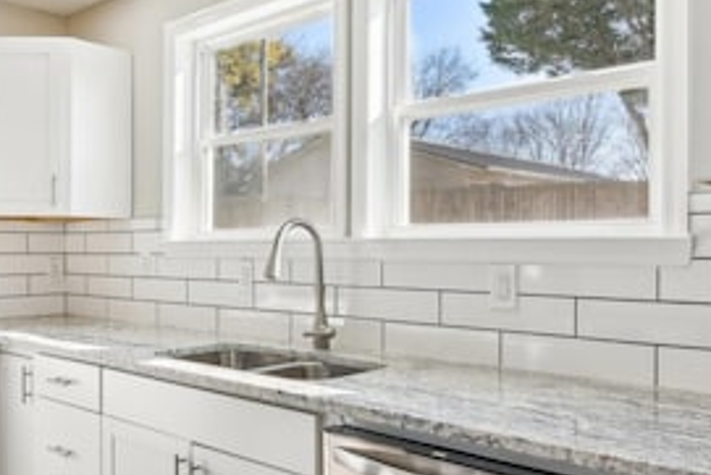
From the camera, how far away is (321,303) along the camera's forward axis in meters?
2.39

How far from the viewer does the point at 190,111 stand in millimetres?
3153

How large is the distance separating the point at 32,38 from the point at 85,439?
1950 millimetres

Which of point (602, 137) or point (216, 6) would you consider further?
point (216, 6)

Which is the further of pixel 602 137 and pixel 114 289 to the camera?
pixel 114 289

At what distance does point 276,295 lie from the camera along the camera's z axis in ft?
8.75

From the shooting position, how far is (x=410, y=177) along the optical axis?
2455 millimetres

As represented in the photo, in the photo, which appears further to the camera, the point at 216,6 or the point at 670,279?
the point at 216,6

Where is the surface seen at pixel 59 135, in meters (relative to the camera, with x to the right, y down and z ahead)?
(-1.28, -0.44, 3.11)

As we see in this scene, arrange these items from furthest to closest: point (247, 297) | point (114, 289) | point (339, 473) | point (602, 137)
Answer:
point (114, 289), point (247, 297), point (602, 137), point (339, 473)

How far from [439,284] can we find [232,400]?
2.40 ft

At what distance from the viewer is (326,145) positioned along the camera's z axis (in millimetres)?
2713

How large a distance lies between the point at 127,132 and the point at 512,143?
73.6 inches

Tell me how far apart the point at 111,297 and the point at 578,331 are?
88.1 inches

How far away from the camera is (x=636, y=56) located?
201 cm

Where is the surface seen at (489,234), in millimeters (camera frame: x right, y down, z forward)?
(380, -4, 2200)

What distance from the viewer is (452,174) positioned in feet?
7.72

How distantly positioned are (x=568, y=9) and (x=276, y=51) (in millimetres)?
1177

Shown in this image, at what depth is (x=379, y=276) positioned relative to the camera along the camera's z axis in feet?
7.82

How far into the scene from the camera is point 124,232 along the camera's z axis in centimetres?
335

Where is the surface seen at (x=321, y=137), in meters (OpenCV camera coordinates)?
(-0.14, -0.36, 2.73)

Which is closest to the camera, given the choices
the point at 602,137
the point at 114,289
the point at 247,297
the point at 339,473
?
the point at 339,473

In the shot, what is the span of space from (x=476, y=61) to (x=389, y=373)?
3.28 ft
